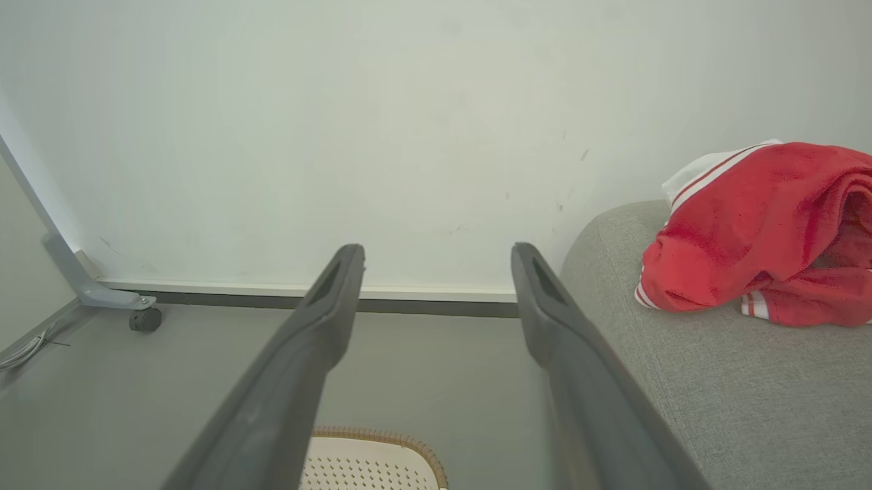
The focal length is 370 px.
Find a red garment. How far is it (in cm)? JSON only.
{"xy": [801, 229], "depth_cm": 24.1}
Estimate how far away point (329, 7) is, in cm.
53.4
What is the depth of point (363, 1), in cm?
52.4
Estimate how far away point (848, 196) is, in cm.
23.1
